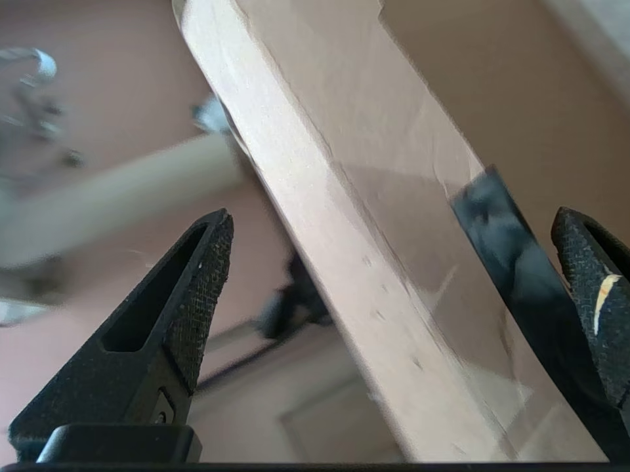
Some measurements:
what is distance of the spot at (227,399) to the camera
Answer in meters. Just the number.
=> 1.21
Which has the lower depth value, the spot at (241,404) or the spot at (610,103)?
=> spot at (610,103)
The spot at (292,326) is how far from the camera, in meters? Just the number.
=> 1.22
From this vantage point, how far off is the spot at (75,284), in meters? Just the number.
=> 1.21
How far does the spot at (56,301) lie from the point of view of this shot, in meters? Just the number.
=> 1.20
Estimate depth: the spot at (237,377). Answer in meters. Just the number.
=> 1.22
